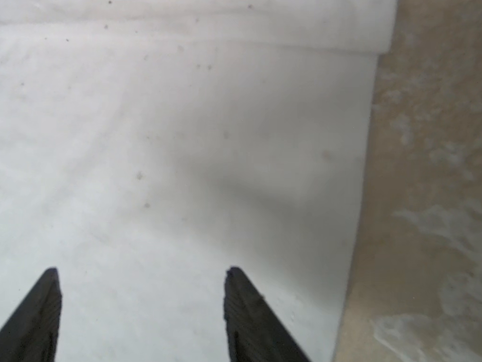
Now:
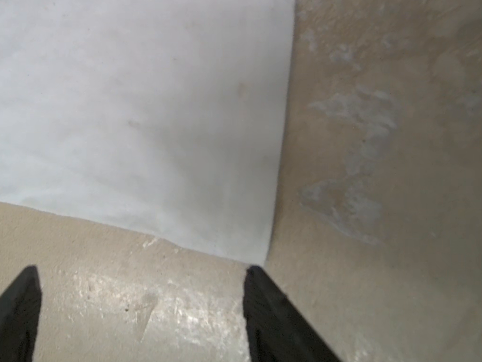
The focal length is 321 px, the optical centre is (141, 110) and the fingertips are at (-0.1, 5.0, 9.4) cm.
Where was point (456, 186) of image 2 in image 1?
out of view
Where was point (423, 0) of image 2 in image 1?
out of view
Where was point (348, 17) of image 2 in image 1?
[461, 108]
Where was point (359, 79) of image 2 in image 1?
[470, 192]
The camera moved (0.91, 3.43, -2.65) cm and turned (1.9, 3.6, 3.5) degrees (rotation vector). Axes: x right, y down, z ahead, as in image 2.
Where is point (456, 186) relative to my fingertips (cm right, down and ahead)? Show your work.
Match in image 1: out of view, so can't triangulate
Depth by eye ≈ 12.1 cm
Right of the camera ≈ 11.9 cm
Down from the camera ≈ 2.7 cm
From the fingertips = (right, down, depth) - fingertips = (11.9, 2.7, 12.1) - (-0.1, 5.0, 9.4) = (12.0, -2.3, 2.7) cm
Between the fingers? no
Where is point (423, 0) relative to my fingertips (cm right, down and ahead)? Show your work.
Match in image 1: out of view, so can't triangulate
Depth by eye ≈ 12.9 cm
Right of the camera ≈ 11.4 cm
Down from the camera ≈ -4.2 cm
From the fingertips = (right, down, depth) - fingertips = (11.4, -4.2, 12.9) - (-0.1, 5.0, 9.4) = (11.5, -9.2, 3.5) cm
Between the fingers? no
